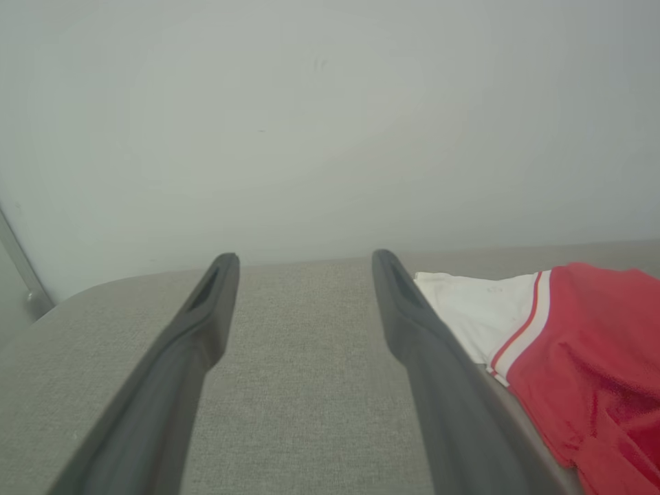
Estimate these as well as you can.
1. From where this photo was taken, how far away is the surface at (320, 456)?
8.6 inches.
2. Distance of the surface at (112, 96) from the lens?
21.0 inches.
3. What's the depth to the surface at (544, 216)?
24.2 inches.
4. Calculate the distance from the garment at (626, 358) to the surface at (320, 456).
8.3 inches.
